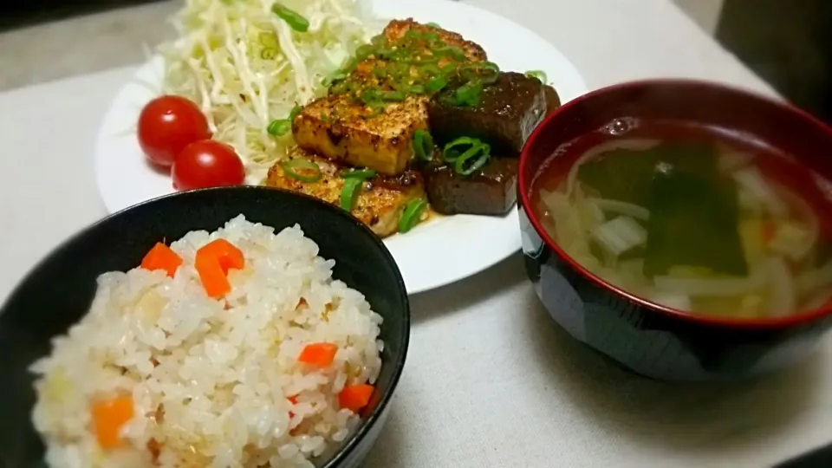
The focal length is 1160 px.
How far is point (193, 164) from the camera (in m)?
0.438
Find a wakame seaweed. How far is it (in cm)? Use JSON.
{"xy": [692, 213], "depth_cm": 37.2}
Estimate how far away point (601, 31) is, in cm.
56.0
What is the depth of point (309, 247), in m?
0.364
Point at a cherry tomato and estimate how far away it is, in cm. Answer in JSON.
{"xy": [207, 166], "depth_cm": 43.8}
